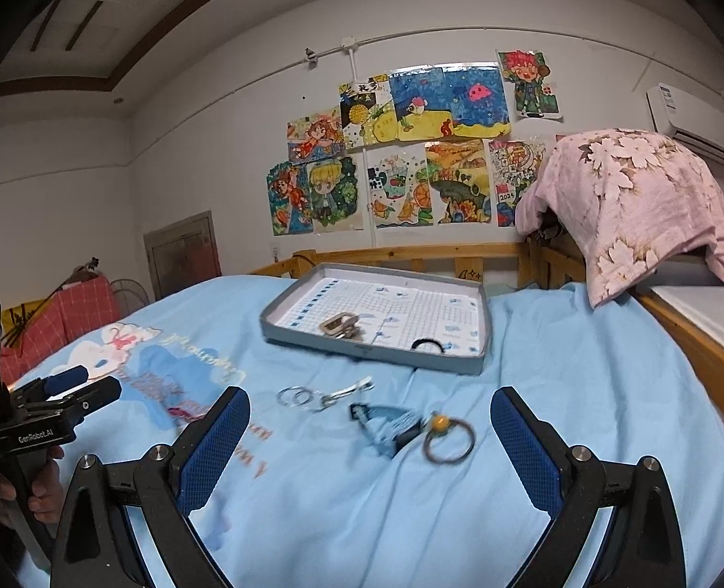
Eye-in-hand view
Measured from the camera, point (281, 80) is 48.8 inches away.
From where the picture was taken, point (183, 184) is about 64.7 inches away.
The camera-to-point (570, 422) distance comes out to 7.8 inches.
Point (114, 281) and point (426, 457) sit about 98.1 inches from each other.
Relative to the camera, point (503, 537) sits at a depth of 5.3 inches.
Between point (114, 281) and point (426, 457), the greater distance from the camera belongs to point (114, 281).
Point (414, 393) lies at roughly 13.3 inches from the camera.
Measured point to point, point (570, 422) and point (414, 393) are 7.3 inches apart.
